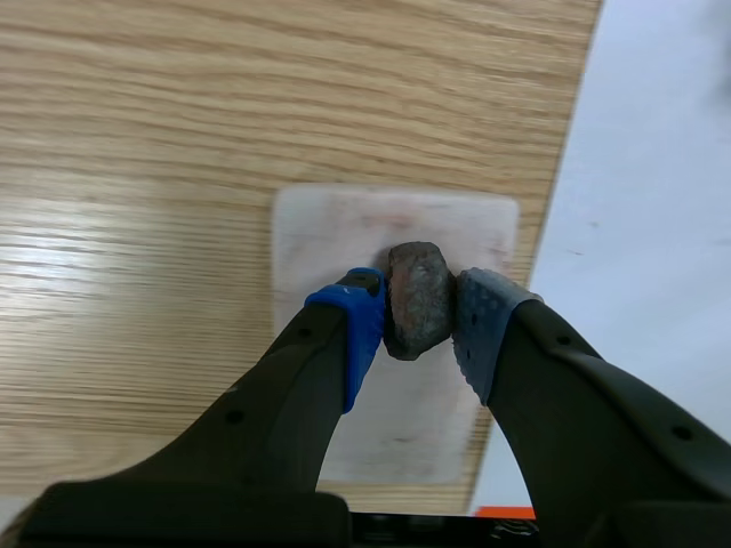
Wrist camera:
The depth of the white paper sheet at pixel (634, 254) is 13.0 centimetres.
